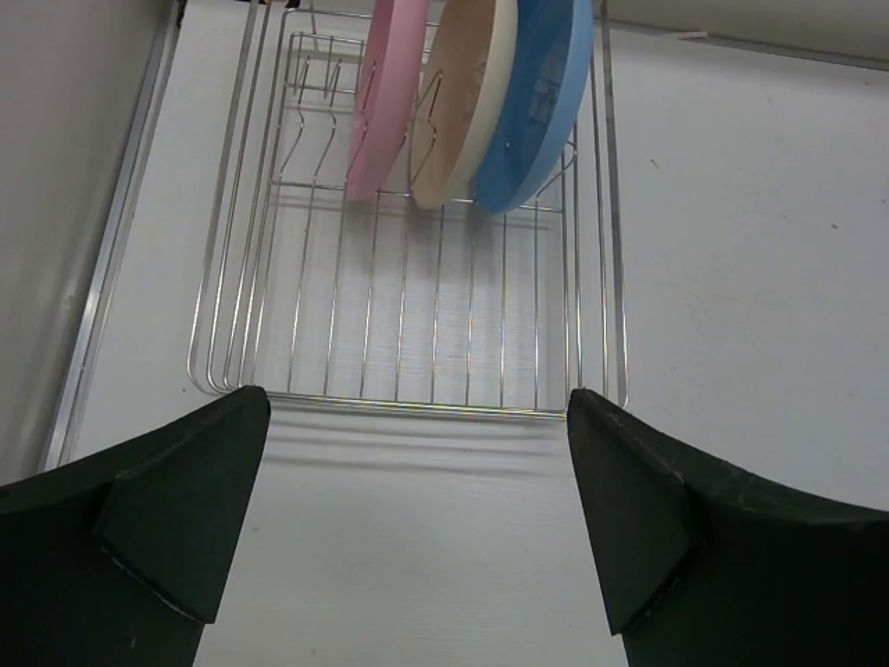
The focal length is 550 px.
> Toward which side edge of the image should the light blue plate seen at x=553, y=49 be moved to line up with the gripper?
left
> Which way along the image's horizontal axis does the pink plate seen at x=393, y=56 need to go to meet the light blue plate seen at x=553, y=49? Reply with left or right.
right
